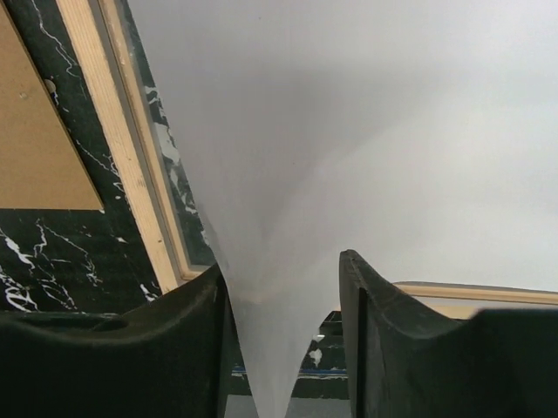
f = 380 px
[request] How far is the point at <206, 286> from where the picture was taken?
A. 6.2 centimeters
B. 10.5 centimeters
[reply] B.
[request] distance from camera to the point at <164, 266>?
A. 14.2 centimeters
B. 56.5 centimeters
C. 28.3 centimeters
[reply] C.
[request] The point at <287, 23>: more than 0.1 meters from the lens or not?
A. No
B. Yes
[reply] B.
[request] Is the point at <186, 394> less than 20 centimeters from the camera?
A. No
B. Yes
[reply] B.
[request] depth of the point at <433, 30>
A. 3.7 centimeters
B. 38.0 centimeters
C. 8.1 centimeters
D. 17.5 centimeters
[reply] D.
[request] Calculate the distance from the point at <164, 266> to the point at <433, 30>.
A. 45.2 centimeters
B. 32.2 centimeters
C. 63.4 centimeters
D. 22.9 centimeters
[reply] D.
